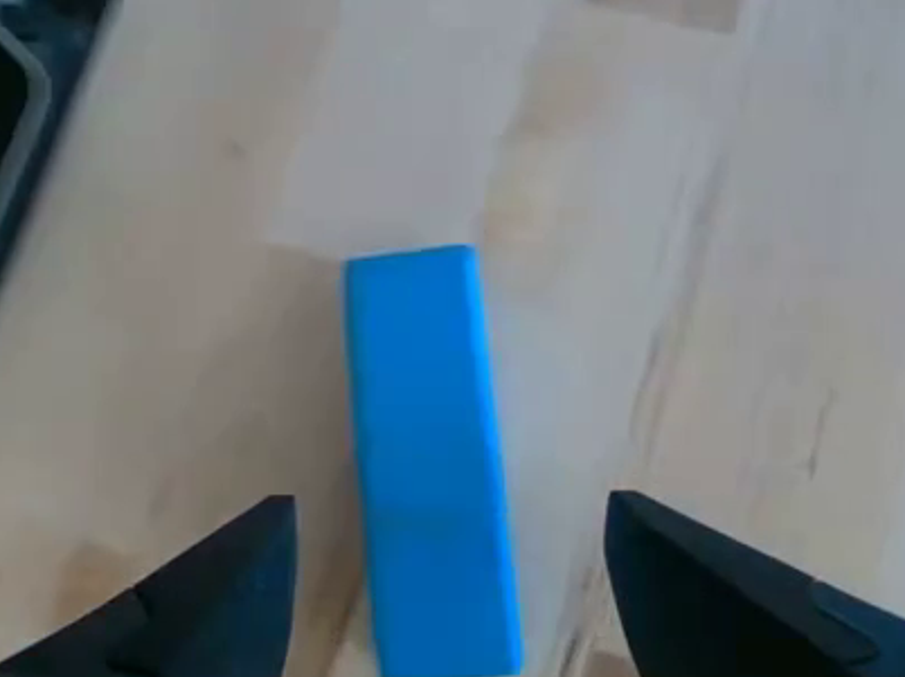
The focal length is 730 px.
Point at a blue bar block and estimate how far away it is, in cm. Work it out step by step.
Position in the image: (431, 459)
Opposite edges: (358, 473), (504, 459)
Apparent span = sqrt((504 - 358)^2 + (473 - 459)^2) = 147 px
Actual span ≈ 2.6 cm
Depth = focal length * actual span / apparent span = 730 * 2.6 / 147 = 12.9 cm
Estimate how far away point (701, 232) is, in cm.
14.8
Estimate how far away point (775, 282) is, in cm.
14.4
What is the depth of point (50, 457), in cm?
15.2
